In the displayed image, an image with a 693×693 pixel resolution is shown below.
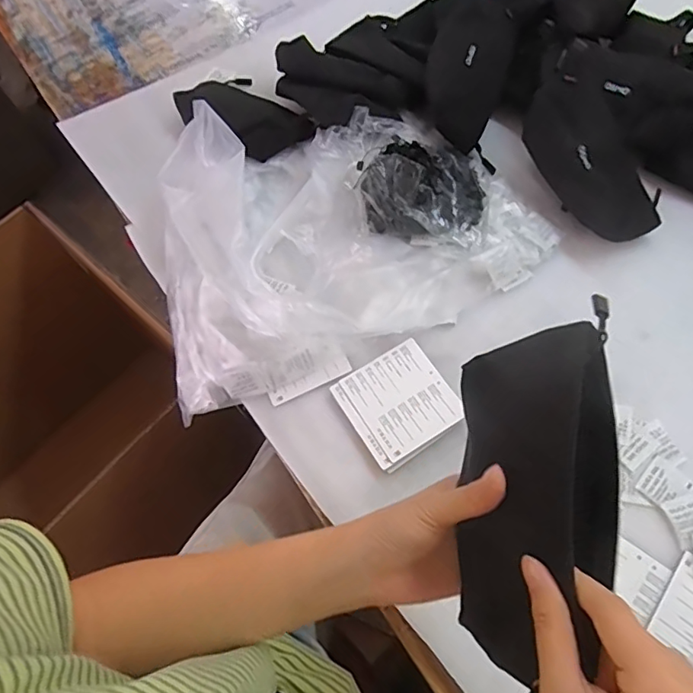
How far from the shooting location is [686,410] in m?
0.519

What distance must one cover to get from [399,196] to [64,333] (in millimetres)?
853

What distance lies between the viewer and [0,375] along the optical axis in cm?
105.4

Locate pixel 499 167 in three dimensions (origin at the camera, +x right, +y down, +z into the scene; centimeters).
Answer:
(18.2, -21.4, 62.9)

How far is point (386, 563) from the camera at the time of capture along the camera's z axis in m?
0.317

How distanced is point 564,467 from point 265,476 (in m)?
0.418

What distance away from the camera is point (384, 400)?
52.2cm

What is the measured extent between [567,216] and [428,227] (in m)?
0.167

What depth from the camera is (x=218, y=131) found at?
0.600 meters

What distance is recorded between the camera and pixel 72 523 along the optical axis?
68.0 centimetres

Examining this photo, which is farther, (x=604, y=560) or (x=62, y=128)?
(x=62, y=128)

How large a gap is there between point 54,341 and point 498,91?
0.966 metres

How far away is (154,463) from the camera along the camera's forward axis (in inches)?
28.66

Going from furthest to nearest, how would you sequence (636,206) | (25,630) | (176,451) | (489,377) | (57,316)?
(57,316), (176,451), (636,206), (489,377), (25,630)

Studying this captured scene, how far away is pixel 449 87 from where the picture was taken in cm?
62.5

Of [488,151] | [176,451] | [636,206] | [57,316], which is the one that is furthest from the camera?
[57,316]

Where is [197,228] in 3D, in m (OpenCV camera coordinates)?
(-0.167, -0.132, 0.590)

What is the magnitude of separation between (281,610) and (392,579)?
0.240 feet

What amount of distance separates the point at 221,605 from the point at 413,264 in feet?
1.200

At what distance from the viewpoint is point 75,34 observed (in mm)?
845

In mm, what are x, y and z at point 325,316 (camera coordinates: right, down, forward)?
(-20, -29, 502)

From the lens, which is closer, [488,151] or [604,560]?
[604,560]

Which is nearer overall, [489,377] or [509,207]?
[489,377]
